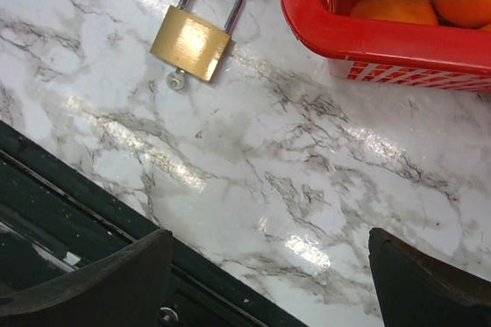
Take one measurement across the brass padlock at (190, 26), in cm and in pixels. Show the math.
Actual size ≈ 6.9 cm
Endpoints: (165, 15), (229, 43)
Size in the image = √((229 - 165)² + (43 - 15)²) = 70 px
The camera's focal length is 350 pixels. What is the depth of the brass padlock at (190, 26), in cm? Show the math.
Depth = focal length · actual size / size in the image = 350 · 6.9 / 70 = 34.5 cm
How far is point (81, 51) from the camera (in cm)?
35.3
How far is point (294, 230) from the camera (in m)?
0.369
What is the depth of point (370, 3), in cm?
26.5
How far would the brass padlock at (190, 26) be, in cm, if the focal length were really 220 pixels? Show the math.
Depth = focal length · actual size / size in the image = 220 · 6.9 / 70 = 21.7 cm
